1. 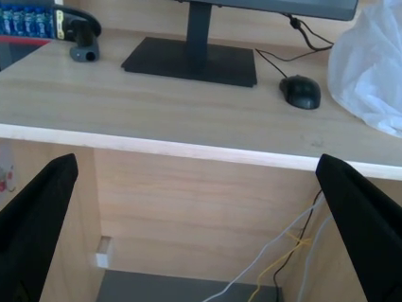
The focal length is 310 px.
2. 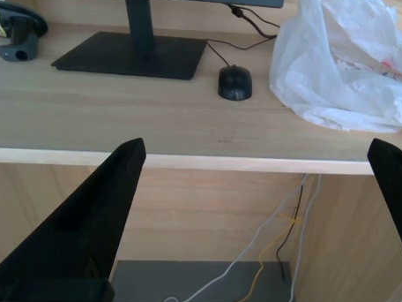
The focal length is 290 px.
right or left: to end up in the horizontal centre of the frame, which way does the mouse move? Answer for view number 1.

Left

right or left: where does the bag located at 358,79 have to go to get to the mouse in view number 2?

Left

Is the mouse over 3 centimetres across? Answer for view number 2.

Yes

